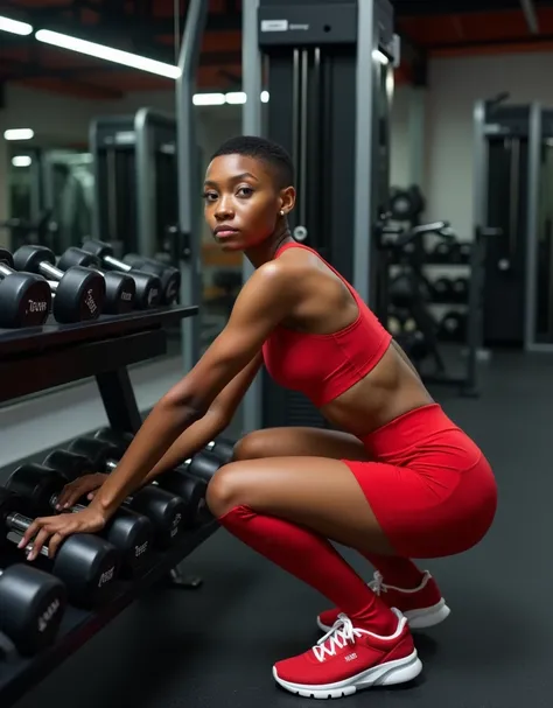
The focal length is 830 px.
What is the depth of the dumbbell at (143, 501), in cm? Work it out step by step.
Edges: (81, 438), (173, 540)
Physical span ≈ 30.8 cm
Apparent span = √((173 - 81)² + (540 - 438)²) = 137 px
Distance from the camera = focal length · physical span / apparent span = 830 · 30.8 / 137 = 186.6 cm
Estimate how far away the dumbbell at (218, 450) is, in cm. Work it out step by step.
Edges: (205, 449), (233, 449)
Physical span ≈ 7.7 cm
Apparent span = 233 - 205 = 28 px
Distance from the camera = focal length · physical span / apparent span = 830 · 7.7 / 28 = 228.2 cm
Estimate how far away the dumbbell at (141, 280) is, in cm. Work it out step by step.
Edges: (93, 240), (154, 307)
Physical span ≈ 22.1 cm
Apparent span = √((154 - 93)² + (307 - 240)²) = 91 px
Distance from the camera = focal length · physical span / apparent span = 830 · 22.1 / 91 = 201.6 cm
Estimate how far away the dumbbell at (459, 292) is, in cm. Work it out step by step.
Edges: (460, 277), (460, 303)
Physical span ≈ 22.2 cm
Apparent span = 303 - 277 = 26 px
Distance from the camera = focal length · physical span / apparent span = 830 · 22.2 / 26 = 708.7 cm
